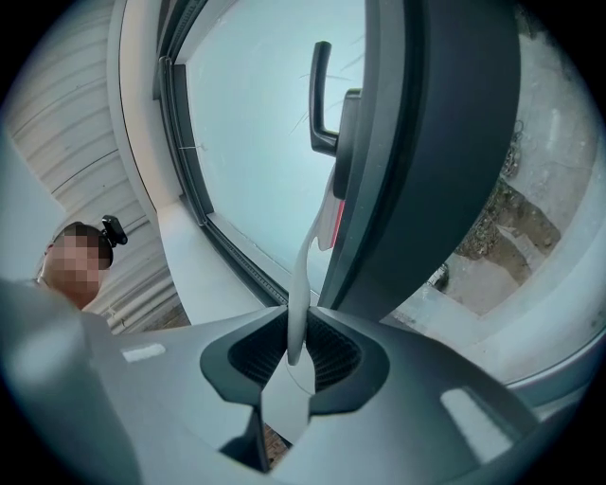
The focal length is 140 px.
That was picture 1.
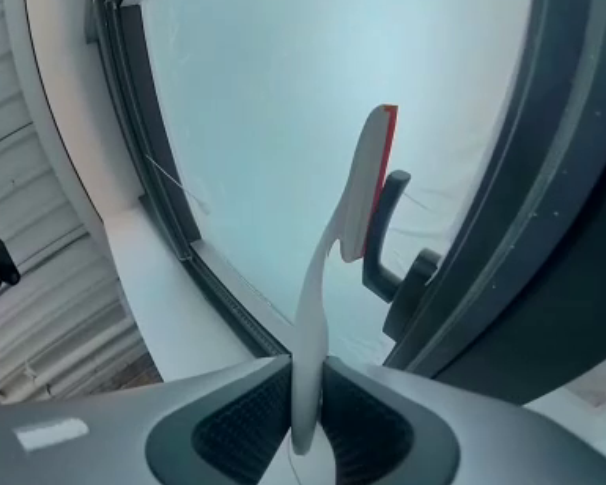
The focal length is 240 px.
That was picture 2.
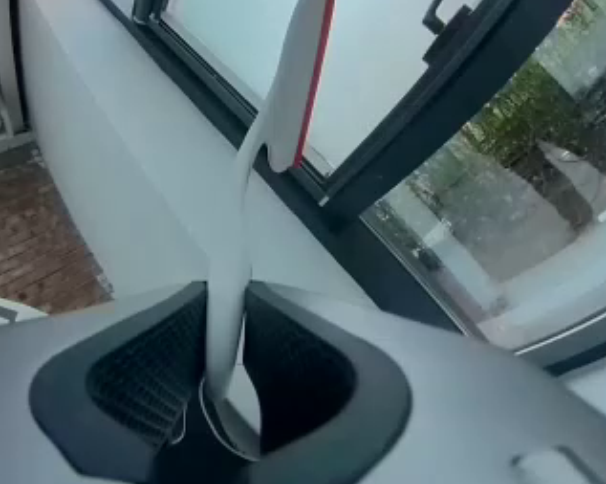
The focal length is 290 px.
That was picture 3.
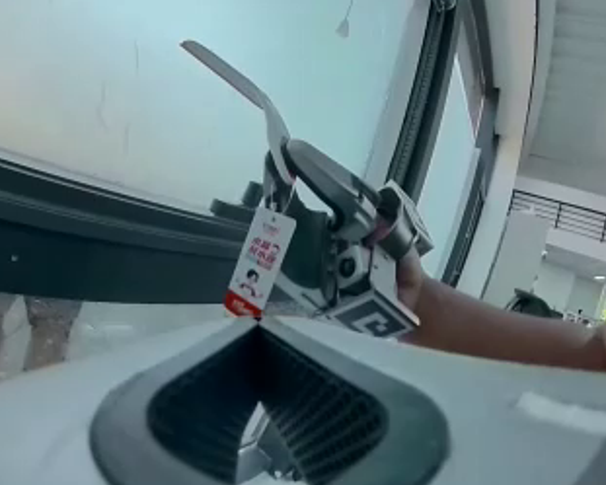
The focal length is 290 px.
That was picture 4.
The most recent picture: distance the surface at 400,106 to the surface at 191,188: 578 millimeters.
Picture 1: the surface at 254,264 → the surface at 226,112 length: 462 millimeters.
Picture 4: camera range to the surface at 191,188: 339 millimeters.
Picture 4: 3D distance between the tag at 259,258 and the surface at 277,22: 337 millimeters.
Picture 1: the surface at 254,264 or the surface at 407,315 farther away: The surface at 254,264.
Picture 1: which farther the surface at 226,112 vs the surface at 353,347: The surface at 226,112.
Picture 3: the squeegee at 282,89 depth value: 105 millimeters.
